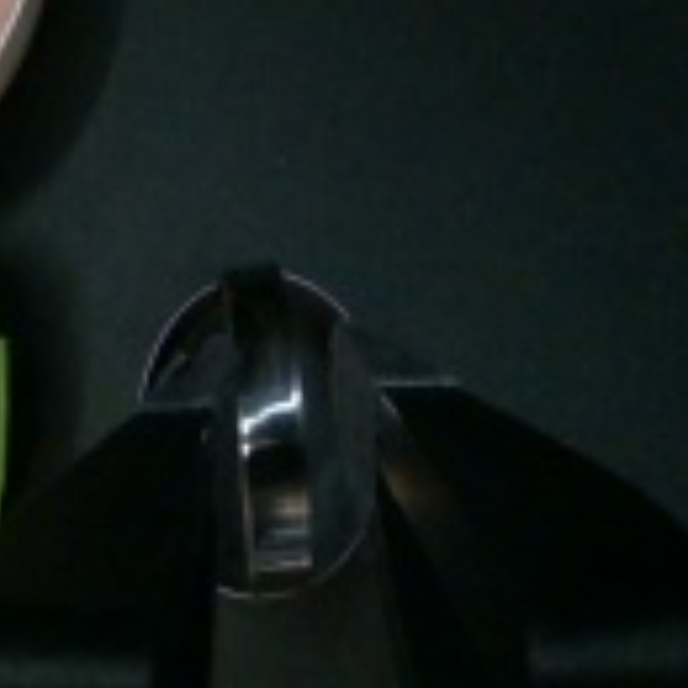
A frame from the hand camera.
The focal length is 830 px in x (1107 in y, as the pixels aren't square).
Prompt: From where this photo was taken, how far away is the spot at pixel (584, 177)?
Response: The camera is 23.8cm from the spot at pixel (584, 177).

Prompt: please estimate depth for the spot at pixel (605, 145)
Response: Somewhere near 24.0cm.

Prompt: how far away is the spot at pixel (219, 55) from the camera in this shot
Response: It's about 22.5cm away.

